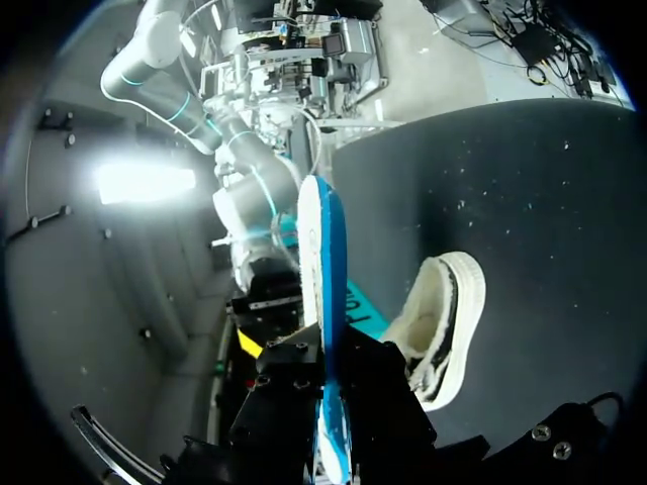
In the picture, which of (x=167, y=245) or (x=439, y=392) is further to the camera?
(x=167, y=245)

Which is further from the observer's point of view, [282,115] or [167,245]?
[282,115]

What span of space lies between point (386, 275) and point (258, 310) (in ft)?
0.918

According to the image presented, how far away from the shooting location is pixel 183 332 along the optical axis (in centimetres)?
280.0

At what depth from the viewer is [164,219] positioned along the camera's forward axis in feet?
8.780

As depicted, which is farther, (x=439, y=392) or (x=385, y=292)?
(x=385, y=292)

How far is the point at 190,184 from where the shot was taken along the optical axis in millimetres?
2835

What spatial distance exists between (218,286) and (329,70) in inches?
181.90

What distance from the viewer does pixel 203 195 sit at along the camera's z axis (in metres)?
4.198

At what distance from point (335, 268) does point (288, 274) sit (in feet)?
0.660

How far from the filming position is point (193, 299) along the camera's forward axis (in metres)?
3.446

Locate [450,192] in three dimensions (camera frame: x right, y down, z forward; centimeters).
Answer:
(14.1, -6.6, 21.6)

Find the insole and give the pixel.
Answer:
(325, 273)

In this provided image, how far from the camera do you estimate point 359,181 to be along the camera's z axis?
1.618 ft

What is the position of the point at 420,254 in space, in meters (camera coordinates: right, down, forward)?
(0.137, 0.008, 0.305)

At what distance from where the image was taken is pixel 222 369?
8.927ft

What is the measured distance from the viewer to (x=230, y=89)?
1147 millimetres

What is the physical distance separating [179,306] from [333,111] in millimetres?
3922
